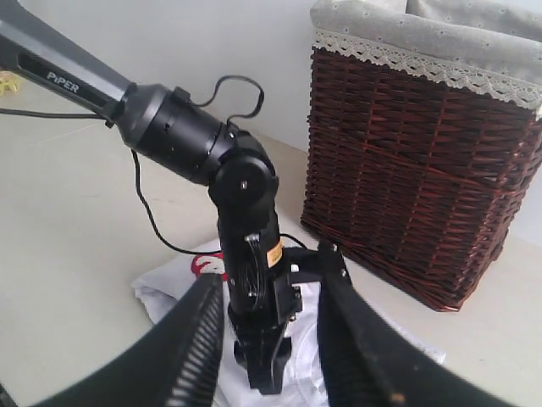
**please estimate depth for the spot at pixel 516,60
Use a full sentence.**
Looking through the camera, the spot at pixel 516,60 is about 40.3 cm away.

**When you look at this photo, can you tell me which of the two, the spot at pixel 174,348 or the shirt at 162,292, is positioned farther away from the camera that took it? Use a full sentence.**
In terms of distance to the camera, between the spot at pixel 174,348 and the shirt at 162,292 the larger belongs to the shirt at 162,292.

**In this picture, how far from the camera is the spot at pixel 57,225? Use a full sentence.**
The distance from the camera to the spot at pixel 57,225 is 68.8 cm.

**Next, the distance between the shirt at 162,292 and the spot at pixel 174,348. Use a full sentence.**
As the crow flies, the shirt at 162,292 to the spot at pixel 174,348 is 53.7 cm.

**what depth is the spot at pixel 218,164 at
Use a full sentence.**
The range from the camera to the spot at pixel 218,164 is 34.6 cm.

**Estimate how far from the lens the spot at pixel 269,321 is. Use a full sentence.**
The spot at pixel 269,321 lies at roughly 37.2 cm from the camera.

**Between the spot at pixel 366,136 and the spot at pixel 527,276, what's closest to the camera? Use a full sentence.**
Depth-wise, of the spot at pixel 366,136 and the spot at pixel 527,276, the nearer is the spot at pixel 366,136.

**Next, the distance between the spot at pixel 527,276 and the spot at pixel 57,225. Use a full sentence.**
Between the spot at pixel 527,276 and the spot at pixel 57,225, the distance is 75.2 cm.

